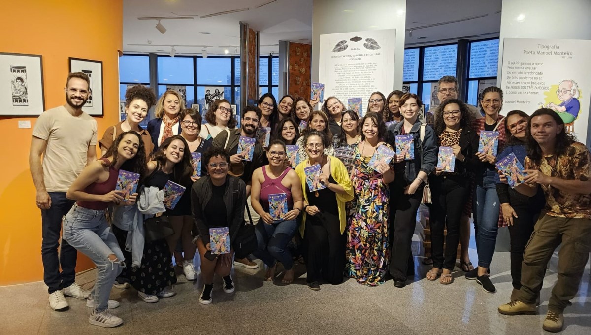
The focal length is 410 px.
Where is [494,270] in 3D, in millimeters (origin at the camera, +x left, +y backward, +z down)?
(-2065, -4211, 1067)

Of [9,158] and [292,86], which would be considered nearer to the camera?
[9,158]

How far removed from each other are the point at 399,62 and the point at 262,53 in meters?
8.81

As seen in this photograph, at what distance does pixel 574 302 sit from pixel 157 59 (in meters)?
14.2

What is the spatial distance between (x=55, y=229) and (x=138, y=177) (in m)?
0.94

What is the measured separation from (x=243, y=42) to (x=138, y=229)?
6.94 meters

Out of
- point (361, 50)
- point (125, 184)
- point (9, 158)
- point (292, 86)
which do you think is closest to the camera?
point (125, 184)

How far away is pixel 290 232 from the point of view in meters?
3.63

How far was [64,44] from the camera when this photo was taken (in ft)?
12.1

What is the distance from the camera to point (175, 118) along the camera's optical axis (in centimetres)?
395

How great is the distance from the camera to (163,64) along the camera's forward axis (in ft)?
48.3

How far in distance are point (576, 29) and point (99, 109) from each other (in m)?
5.40

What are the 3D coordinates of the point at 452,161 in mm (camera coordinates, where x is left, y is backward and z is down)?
(-1332, -3432, -48)

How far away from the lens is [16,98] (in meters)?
3.46

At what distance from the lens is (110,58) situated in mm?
4152

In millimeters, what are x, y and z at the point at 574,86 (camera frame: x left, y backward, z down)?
(-3232, -4695, -939)

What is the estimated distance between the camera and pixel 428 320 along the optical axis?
3090 millimetres

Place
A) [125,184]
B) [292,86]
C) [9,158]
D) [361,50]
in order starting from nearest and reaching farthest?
[125,184] → [9,158] → [361,50] → [292,86]

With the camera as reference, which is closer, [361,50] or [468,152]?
[468,152]

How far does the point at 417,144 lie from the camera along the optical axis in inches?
144

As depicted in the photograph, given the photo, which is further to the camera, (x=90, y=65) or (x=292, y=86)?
(x=292, y=86)

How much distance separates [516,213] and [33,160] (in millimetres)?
3804

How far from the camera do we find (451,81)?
4.14 m
